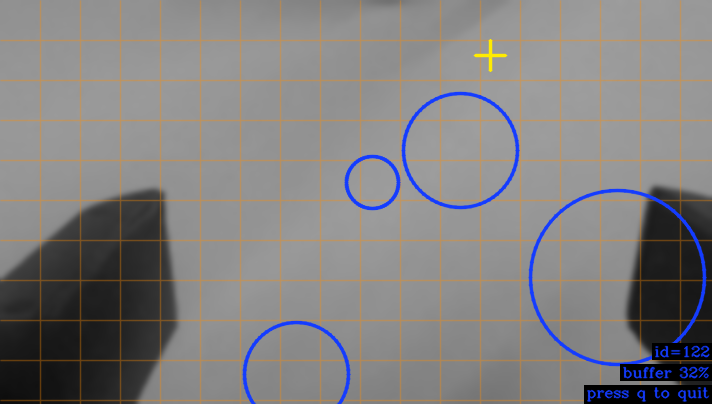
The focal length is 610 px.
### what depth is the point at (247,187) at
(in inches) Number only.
7.5

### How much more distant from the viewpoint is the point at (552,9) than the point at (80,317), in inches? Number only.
6.0

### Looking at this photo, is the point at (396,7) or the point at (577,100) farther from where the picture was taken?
point at (396,7)

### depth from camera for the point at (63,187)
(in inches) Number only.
8.2

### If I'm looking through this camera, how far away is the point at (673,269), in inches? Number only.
3.6

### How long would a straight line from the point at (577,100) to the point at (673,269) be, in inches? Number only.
4.4

